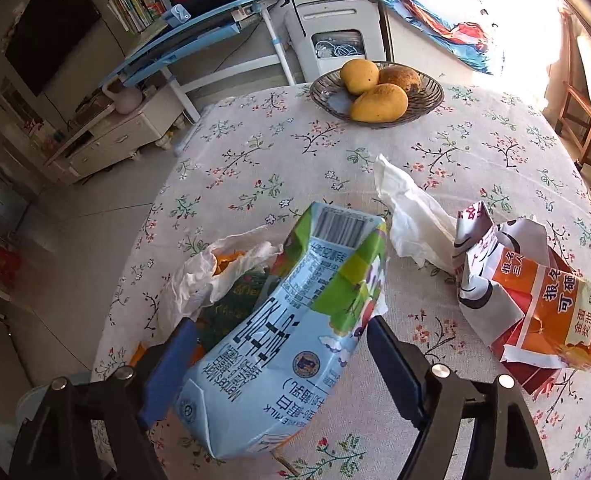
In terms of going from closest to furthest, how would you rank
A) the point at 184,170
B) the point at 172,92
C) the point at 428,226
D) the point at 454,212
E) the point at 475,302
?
1. the point at 475,302
2. the point at 428,226
3. the point at 454,212
4. the point at 184,170
5. the point at 172,92

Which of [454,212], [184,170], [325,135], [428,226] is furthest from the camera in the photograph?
[184,170]

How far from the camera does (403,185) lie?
0.461 ft

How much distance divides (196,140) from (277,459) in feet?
1.117

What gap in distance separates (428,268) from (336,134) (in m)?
0.154

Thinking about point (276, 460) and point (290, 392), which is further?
point (276, 460)

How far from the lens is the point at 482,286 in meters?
0.097

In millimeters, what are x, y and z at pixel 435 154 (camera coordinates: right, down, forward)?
(124, -77, 190)

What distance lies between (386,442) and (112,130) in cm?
163.2

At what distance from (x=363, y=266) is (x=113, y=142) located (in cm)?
165.0

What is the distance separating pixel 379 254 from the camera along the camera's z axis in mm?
107

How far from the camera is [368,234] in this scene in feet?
0.358

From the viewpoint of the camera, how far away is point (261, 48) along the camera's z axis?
947 millimetres

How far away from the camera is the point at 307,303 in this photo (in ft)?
0.326

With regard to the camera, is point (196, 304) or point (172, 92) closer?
point (196, 304)

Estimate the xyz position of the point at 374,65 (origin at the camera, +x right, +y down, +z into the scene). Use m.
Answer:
(0.096, -0.209, 0.240)

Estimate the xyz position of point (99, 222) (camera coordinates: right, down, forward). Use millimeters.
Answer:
(-1109, -121, 1129)

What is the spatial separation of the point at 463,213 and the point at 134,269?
0.271 m

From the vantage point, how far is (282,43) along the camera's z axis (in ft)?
2.686

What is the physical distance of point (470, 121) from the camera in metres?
0.199

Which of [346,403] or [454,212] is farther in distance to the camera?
[454,212]

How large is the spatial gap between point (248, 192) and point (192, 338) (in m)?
0.154

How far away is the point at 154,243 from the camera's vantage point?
22.4cm
